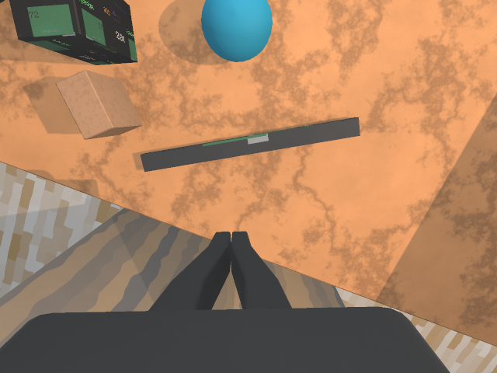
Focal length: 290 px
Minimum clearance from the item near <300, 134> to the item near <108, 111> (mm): 25 mm
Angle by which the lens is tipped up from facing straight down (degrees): 14 deg
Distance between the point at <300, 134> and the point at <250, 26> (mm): 102 mm
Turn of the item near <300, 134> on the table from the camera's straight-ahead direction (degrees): 80 deg
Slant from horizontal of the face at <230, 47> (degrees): 51 deg
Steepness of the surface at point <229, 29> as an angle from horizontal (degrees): 24 deg
